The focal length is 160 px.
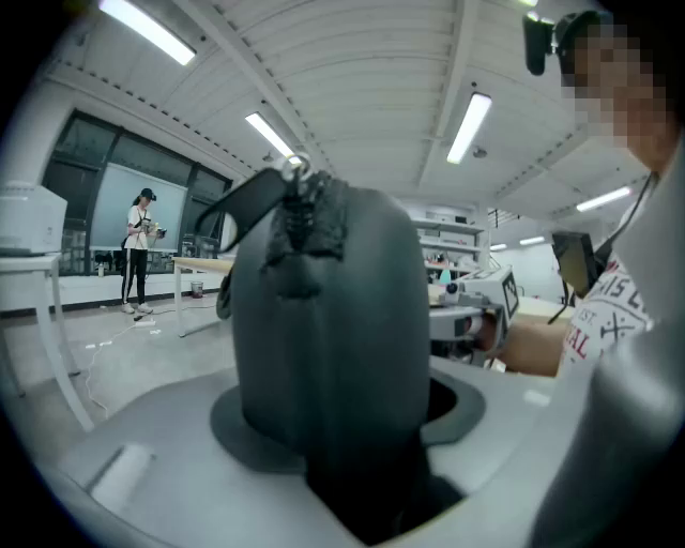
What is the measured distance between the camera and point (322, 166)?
2.939 meters

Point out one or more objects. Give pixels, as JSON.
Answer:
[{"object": "zipper", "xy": [307, 219]}, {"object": "dark strap", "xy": [244, 203]}]
